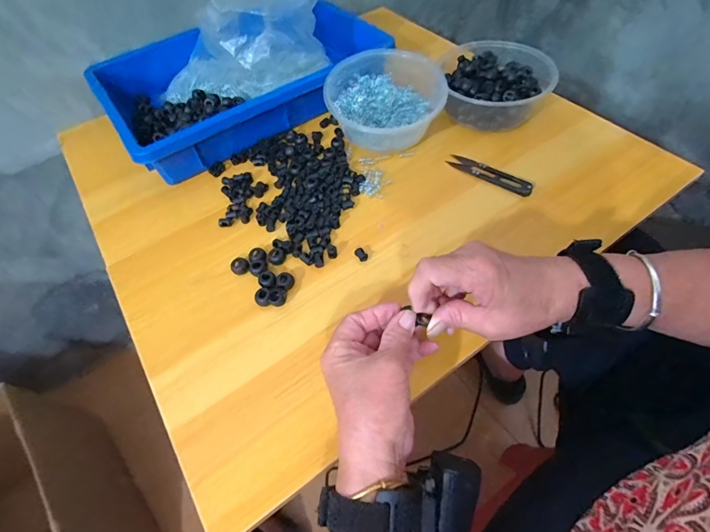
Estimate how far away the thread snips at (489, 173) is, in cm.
43.4
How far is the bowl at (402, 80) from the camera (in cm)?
46.7
